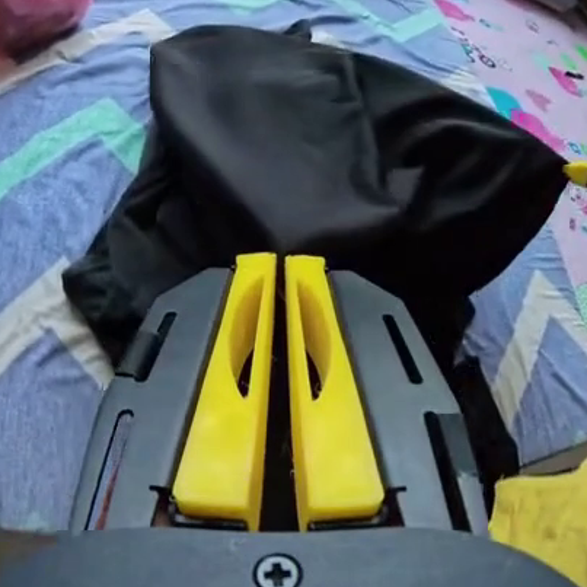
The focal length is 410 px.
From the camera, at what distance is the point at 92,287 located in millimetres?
376

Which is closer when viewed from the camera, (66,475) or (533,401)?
(66,475)

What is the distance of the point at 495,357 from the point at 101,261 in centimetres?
49.0

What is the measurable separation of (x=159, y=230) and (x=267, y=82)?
208mm

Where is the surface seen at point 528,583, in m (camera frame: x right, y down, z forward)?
(0.034, 0.044, 0.046)

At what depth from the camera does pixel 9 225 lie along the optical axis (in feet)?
1.31

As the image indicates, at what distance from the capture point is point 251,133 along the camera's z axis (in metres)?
0.40

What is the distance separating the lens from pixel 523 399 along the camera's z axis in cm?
48.8

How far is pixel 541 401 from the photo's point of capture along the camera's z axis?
0.49 metres

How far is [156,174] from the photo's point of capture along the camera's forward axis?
41.3 centimetres

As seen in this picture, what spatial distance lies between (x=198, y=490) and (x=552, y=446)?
22.73 inches

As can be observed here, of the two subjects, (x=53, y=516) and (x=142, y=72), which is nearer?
(x=53, y=516)

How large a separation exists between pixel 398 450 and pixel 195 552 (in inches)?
1.57

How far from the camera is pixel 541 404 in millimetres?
493

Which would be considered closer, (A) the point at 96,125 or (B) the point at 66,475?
(B) the point at 66,475

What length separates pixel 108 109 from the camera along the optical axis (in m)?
0.50

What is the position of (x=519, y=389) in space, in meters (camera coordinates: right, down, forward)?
(0.300, 0.132, 0.491)

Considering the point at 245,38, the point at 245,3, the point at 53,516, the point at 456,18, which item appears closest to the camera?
the point at 53,516

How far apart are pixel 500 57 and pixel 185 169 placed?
3.541ft

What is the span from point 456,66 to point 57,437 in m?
0.98

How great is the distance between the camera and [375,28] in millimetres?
751

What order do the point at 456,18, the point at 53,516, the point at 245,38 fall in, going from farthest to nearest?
the point at 456,18
the point at 245,38
the point at 53,516

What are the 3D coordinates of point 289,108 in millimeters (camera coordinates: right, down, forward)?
(-5, -198, 410)
